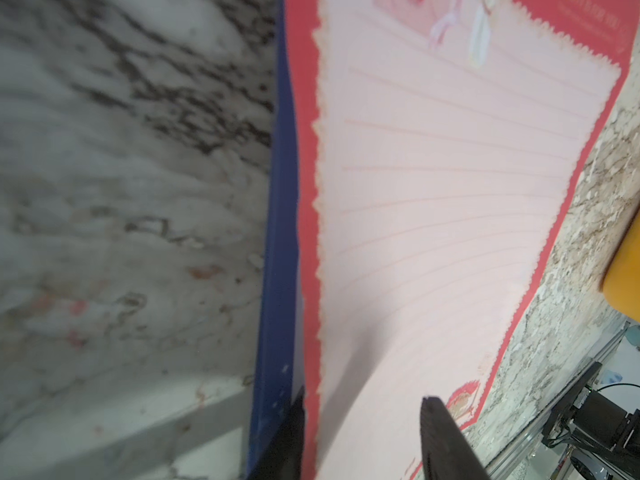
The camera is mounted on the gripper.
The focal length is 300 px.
1. Estimate depth: the spot at (390,47). In mm, please.
Somewhere near 63 mm.
2. Estimate depth: the spot at (385,360). In mm, please.
Somewhere near 112 mm.
3. Estimate depth: the spot at (636,2). In mm, please.
Somewhere near 108 mm.
4. Estimate depth: the spot at (441,109). In mm, please.
Somewhere near 74 mm.
5. Estimate depth: the spot at (422,140). In mm, please.
Somewhere near 75 mm.
6. Estimate depth: the spot at (628,425). In mm, please.
Somewhere near 379 mm.
